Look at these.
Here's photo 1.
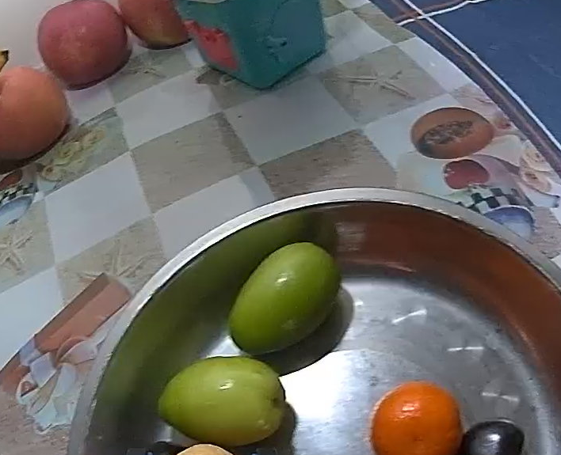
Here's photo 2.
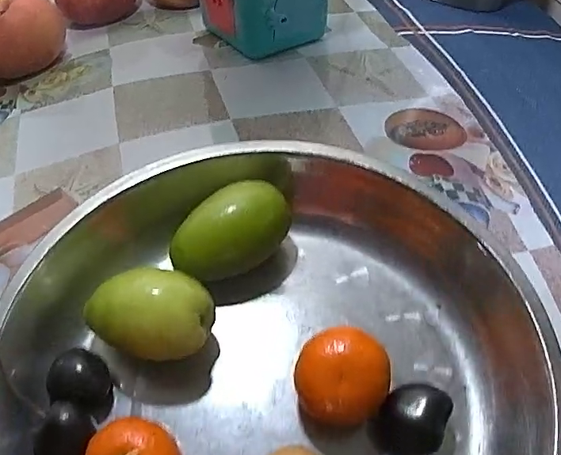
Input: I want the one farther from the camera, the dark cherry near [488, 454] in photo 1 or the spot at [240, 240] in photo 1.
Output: spot at [240, 240] in photo 1
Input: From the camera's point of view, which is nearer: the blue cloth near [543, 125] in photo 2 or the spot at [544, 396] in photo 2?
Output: spot at [544, 396] in photo 2
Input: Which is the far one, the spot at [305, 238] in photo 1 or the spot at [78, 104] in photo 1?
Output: spot at [78, 104] in photo 1
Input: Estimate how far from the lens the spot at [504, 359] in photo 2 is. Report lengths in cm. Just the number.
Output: 18.6
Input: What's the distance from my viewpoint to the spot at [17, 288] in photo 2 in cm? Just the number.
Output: 18.1
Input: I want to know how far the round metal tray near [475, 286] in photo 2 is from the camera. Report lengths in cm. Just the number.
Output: 20.4
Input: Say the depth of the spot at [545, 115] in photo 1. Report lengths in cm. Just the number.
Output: 27.5
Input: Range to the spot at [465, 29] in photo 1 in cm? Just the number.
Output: 33.3
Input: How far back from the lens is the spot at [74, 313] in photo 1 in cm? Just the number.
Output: 25.1
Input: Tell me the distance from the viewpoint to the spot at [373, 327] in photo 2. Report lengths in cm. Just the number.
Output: 21.0
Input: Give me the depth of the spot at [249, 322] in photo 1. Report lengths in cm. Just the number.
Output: 20.0
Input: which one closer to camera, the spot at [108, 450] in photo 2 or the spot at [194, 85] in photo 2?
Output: spot at [108, 450] in photo 2
